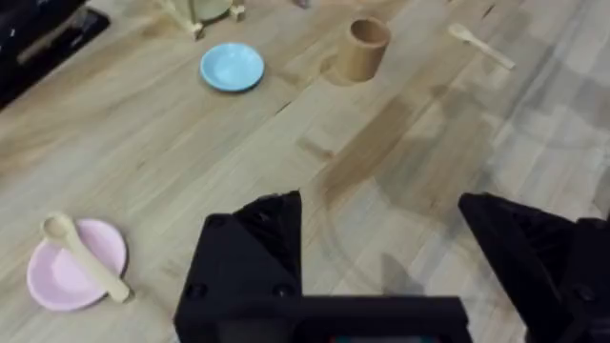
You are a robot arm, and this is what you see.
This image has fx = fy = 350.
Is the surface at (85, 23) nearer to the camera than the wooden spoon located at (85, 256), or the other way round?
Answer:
wooden spoon located at (85, 256)
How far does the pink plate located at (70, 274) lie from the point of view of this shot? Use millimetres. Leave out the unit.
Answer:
309
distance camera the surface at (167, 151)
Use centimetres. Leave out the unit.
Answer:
38.5
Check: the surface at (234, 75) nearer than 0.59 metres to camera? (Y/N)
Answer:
Y
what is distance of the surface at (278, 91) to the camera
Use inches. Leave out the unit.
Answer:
17.5
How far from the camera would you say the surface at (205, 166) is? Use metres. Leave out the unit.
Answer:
0.382
